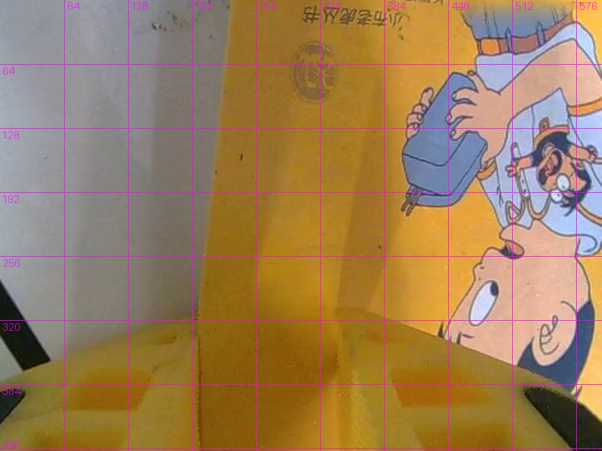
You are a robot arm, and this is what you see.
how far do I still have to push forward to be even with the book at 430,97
2.0 cm

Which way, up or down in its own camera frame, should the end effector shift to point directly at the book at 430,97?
Up

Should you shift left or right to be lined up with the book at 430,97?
Right

